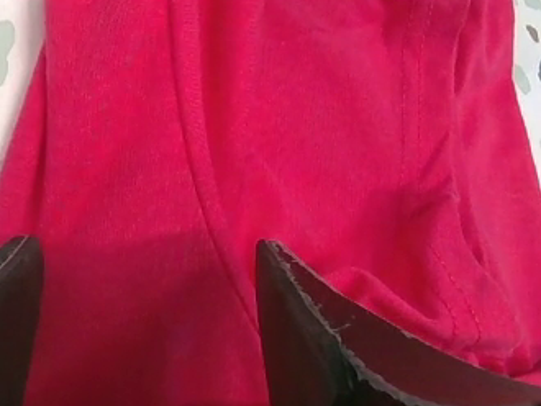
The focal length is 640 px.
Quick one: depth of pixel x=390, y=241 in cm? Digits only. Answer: 21.3
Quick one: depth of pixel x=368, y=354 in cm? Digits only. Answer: 8.7
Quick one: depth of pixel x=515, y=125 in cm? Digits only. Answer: 29.4
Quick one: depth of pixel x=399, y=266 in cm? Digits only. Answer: 20.5
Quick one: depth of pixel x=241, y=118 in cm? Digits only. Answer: 18.2
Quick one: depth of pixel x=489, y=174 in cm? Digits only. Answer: 27.3
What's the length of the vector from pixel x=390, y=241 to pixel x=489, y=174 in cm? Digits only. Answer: 8.2
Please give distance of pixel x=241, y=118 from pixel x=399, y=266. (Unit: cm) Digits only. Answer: 6.8
